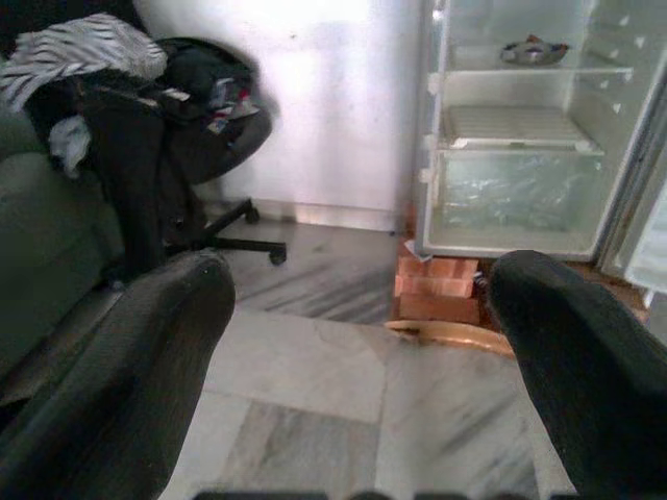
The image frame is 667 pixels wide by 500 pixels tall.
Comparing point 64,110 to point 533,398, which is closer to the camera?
point 533,398

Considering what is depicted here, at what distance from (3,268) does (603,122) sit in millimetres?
1348

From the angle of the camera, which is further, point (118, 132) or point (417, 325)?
point (417, 325)

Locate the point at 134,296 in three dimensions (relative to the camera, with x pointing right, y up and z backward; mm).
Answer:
(-34, -8, -72)

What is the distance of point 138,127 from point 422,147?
1.912 feet

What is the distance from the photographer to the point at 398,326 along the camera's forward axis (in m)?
1.062

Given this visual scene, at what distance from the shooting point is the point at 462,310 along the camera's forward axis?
107.4 cm

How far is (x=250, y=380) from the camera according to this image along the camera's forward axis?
1.008 meters

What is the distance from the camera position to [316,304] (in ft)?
3.972

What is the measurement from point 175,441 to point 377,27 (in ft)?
4.145

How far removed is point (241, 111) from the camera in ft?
3.835

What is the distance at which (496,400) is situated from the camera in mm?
935

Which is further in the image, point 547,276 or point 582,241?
point 582,241

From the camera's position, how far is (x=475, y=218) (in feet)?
3.490

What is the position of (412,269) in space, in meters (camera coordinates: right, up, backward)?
(0.186, -0.053, -1.085)

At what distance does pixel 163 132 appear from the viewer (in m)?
0.886

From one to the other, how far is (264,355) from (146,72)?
0.729 m

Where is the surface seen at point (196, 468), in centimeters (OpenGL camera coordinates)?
(-28.5, -44.1, -84.7)

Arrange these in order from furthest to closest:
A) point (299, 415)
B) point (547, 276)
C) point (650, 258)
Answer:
point (299, 415), point (650, 258), point (547, 276)

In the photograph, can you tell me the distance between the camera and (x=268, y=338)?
3.654 feet

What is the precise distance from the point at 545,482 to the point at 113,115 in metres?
1.101

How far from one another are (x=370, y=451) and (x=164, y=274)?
88.5 centimetres

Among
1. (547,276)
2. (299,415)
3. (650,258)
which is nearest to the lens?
(547,276)
